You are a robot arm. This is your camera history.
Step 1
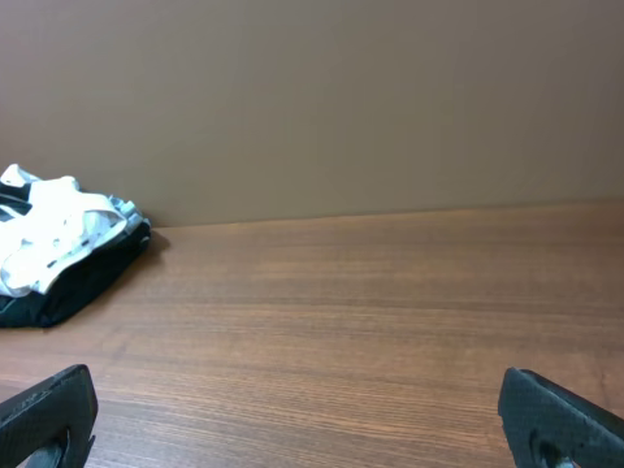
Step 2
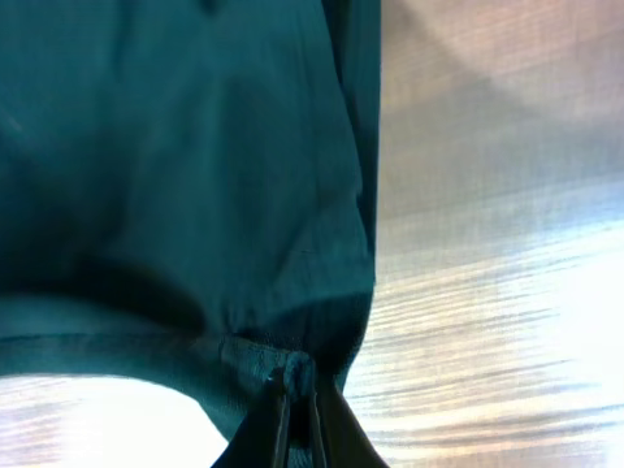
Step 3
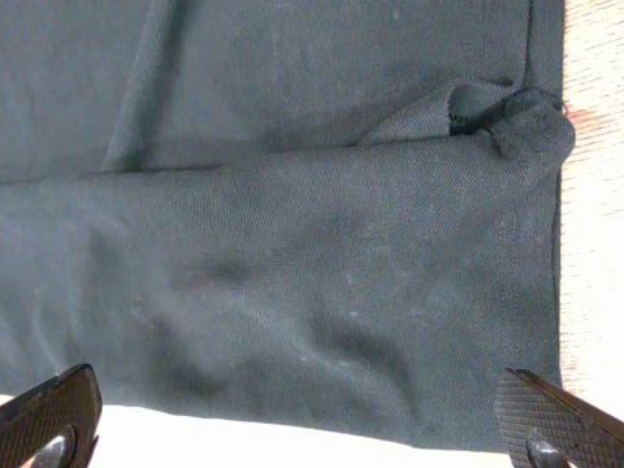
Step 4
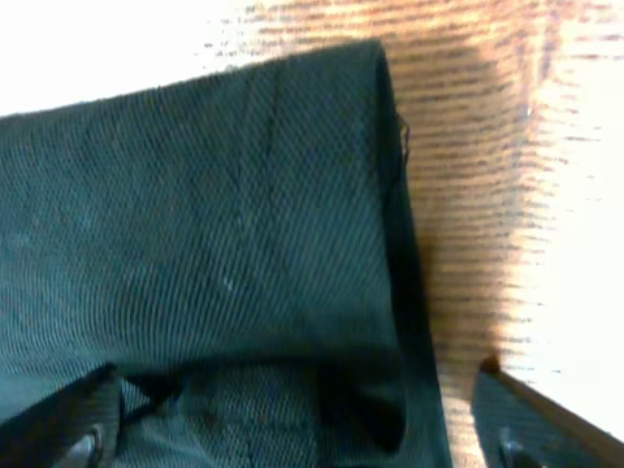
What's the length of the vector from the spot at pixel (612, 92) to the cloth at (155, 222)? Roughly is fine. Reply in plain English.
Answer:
Taking depth into account, the spot at pixel (612, 92) and the cloth at (155, 222) are 0.08 meters apart.
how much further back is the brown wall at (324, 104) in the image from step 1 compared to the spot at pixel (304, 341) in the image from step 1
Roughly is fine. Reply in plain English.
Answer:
The range offset of the brown wall at (324, 104) in the image from step 1 beyond the spot at pixel (304, 341) in the image from step 1 is 0.17 meters.
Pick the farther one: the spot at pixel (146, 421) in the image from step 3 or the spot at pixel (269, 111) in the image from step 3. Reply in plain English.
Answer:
From the camera's viewpoint, the farther of the spot at pixel (146, 421) in the image from step 3 and the spot at pixel (269, 111) in the image from step 3 is the spot at pixel (146, 421) in the image from step 3.
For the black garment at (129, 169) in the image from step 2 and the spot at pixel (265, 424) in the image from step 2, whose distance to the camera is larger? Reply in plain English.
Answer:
Between the black garment at (129, 169) in the image from step 2 and the spot at pixel (265, 424) in the image from step 2, the object deeper in the scene is the black garment at (129, 169) in the image from step 2.
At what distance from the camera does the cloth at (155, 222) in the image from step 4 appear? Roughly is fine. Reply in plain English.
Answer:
The distance between the lens and the cloth at (155, 222) in the image from step 4 is 0.07 meters.
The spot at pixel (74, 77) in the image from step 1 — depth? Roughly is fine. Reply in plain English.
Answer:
The spot at pixel (74, 77) in the image from step 1 lies at roughly 0.67 meters from the camera.
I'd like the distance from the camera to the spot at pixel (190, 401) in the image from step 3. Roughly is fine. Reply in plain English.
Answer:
The spot at pixel (190, 401) in the image from step 3 appears at a camera distance of 0.22 meters.
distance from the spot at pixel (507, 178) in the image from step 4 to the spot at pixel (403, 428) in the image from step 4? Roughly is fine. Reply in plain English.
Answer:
The direct distance between the spot at pixel (507, 178) in the image from step 4 and the spot at pixel (403, 428) in the image from step 4 works out to 0.05 meters.
